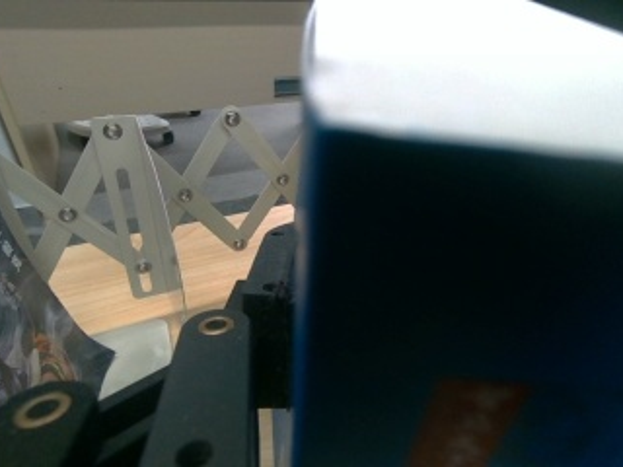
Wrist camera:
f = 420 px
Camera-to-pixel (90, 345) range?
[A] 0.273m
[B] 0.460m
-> A
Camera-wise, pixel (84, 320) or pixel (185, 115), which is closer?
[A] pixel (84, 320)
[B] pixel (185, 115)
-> A
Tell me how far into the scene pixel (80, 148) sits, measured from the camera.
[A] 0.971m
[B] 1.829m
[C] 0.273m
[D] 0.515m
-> B
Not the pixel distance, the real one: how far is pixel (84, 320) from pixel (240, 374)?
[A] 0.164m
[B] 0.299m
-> B
